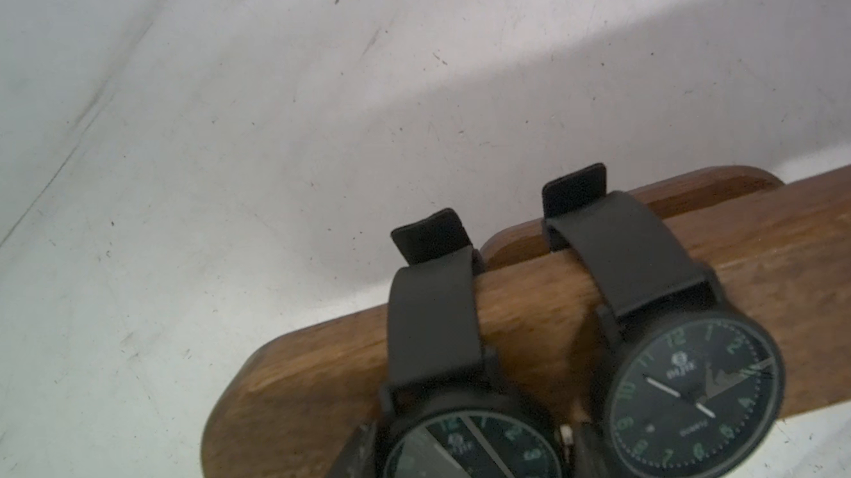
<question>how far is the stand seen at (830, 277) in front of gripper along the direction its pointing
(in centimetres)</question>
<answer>1.0</answer>
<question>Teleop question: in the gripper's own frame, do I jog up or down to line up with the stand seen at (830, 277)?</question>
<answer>up</answer>
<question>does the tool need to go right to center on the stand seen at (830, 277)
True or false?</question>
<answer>True</answer>
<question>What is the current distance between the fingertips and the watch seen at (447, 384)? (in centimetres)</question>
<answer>2.1</answer>
